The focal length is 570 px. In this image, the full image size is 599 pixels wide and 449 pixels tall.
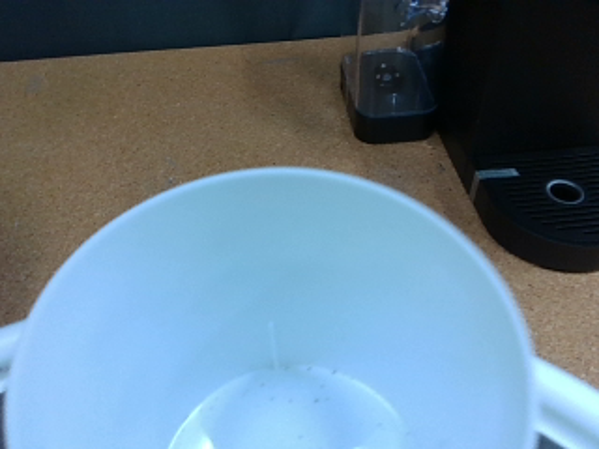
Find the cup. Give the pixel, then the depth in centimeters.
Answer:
[281, 318], 13.6 centimeters

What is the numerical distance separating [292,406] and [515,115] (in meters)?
0.37

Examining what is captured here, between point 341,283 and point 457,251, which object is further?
point 341,283

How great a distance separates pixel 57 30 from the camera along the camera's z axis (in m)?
0.65

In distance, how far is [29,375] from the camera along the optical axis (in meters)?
0.09

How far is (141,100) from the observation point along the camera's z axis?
591 millimetres

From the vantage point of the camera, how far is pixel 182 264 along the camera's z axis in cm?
11.4

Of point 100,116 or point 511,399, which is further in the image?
point 100,116

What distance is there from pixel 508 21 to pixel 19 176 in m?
0.41

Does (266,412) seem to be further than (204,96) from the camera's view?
No

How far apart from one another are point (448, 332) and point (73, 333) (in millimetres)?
63

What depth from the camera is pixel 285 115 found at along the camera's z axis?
57.1 cm

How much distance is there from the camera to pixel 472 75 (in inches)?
17.54

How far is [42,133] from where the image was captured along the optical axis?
21.70 inches

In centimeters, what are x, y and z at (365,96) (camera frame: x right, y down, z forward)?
(5.1, -11.3, 50.8)

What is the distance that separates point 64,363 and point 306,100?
0.52 meters

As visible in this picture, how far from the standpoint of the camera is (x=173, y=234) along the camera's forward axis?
0.353 feet

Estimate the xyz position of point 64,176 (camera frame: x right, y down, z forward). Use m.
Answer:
(-0.214, -0.041, 0.505)
